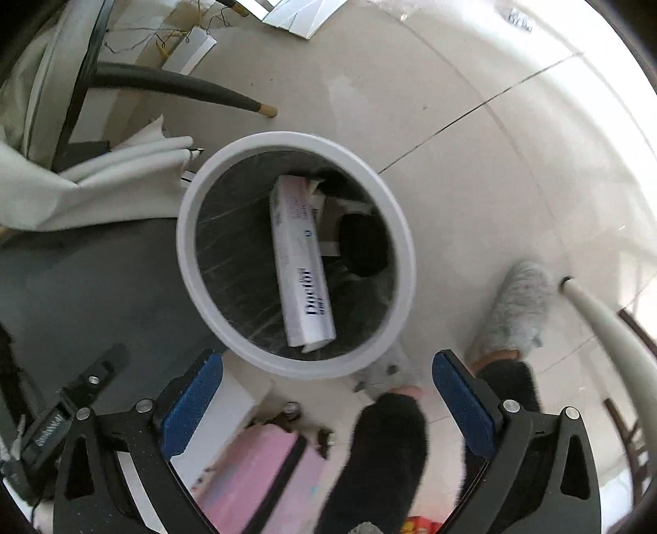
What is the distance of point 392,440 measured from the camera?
0.345 metres

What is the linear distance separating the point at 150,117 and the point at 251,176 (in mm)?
594

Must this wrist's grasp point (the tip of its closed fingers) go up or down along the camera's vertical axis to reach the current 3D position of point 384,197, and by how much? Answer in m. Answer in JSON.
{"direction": "up", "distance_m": 0.090}

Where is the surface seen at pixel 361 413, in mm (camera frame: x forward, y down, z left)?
(432, 259, -66)

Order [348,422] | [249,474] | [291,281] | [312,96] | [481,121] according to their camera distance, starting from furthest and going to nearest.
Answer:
1. [348,422]
2. [249,474]
3. [312,96]
4. [481,121]
5. [291,281]

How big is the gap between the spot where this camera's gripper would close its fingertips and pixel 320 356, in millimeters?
143

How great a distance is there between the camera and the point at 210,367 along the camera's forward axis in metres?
0.089

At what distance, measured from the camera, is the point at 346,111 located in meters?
0.369

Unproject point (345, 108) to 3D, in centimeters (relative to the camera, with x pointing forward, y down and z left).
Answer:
(36.7, -29.5, -3.1)

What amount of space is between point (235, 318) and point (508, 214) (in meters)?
0.461

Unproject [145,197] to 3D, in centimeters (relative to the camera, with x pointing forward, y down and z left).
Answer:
(35.8, -14.7, 33.2)

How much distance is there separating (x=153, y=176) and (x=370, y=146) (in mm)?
381

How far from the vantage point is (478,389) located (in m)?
0.072

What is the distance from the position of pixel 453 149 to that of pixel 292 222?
0.974ft

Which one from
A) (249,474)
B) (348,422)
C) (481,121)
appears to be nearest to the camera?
(481,121)

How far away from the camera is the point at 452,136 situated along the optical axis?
33.4cm

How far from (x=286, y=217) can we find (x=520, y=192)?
0.394m

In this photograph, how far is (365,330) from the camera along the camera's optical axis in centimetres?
25.2

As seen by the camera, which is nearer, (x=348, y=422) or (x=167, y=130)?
(x=167, y=130)

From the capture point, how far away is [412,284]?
178 mm

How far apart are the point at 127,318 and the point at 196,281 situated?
21.0cm

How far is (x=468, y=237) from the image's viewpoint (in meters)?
0.387

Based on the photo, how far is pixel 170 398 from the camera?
0.065 metres

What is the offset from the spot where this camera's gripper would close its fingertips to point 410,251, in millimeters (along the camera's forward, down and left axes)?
(40, -55, -57)

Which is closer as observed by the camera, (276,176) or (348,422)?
(276,176)

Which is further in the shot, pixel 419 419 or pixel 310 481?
pixel 310 481

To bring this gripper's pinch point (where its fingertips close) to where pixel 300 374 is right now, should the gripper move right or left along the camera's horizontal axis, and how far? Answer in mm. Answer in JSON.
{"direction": "left", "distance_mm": 29}
